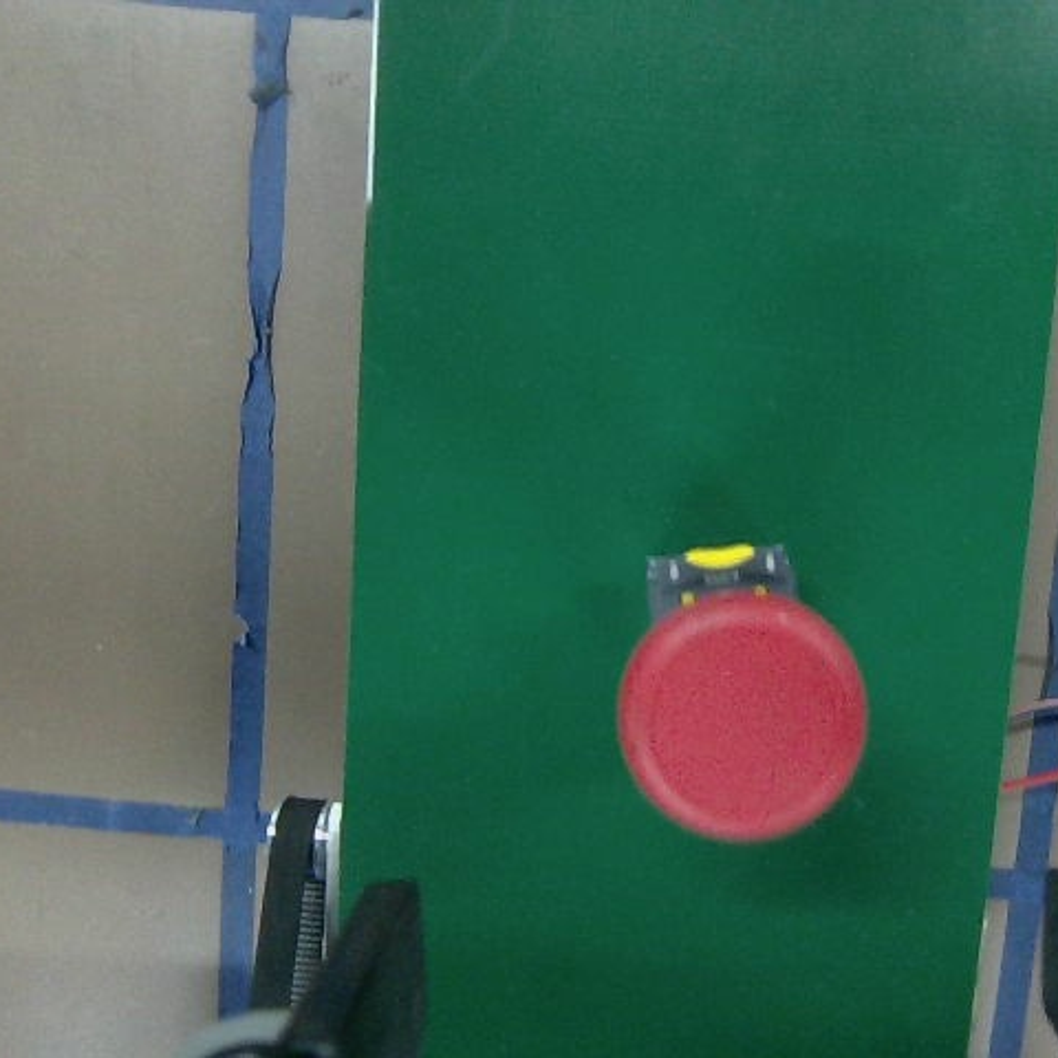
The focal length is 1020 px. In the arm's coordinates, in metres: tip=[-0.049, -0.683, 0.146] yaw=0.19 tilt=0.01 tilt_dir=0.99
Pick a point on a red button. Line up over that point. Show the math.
Red button: pixel (741, 710)
Spot straight below the gripper: (702, 766)
Gap right in the image ≈ 0.003 m
Gap up in the image ≈ 0.028 m
Image right, in the arm's axes = (cos(yaw), sin(yaw)) = (cos(0.19), sin(0.19)) = (0.982, 0.189)
Image up, in the arm's axes = (-sin(yaw), cos(yaw)) = (-0.189, 0.982)
Move = gap right × image right + gap up × image up = 0.003 × (0.982, 0.189) + 0.028 × (-0.189, 0.982) = (-0.002, 0.028) m
New position = tip + move = (-0.049, -0.683) + (-0.002, 0.028) = (-0.051, -0.655) m
Length of the move = √((-0.002)² + 0.028²) = 0.028 m
Lined up already (within 0.02 m)? 0.028 ≥ 0.02, so no
